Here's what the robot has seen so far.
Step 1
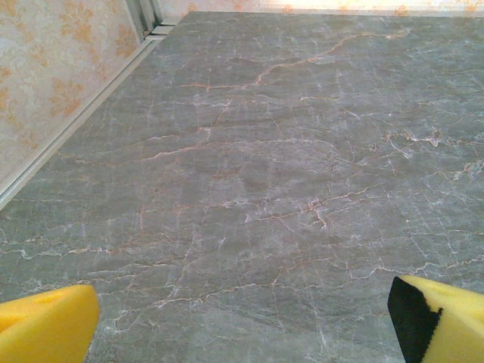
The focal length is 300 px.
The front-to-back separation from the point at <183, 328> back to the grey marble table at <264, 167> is 6.5 cm.
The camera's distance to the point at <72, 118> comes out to 30.9 cm.
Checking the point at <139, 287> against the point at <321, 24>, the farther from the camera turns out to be the point at <321, 24>.
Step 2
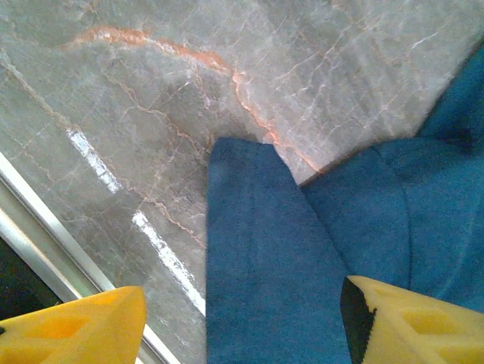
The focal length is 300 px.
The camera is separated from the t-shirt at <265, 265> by 16.6 cm.
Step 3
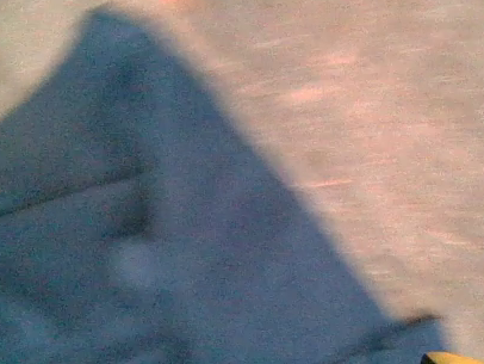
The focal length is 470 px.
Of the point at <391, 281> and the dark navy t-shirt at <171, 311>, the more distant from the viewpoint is the point at <391, 281>.
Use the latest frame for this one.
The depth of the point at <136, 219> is 22.6 cm.
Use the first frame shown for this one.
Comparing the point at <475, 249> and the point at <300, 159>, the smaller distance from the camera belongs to the point at <475, 249>.
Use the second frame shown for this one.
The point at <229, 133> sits 15.8 cm from the camera.
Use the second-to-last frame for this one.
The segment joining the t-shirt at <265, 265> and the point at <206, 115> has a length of 8.8 cm.
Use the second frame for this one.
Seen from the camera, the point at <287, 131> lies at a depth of 16.2 cm.
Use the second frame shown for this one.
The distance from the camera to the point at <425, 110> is 17.1 cm.
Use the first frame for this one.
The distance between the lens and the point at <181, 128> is 25.7 cm.
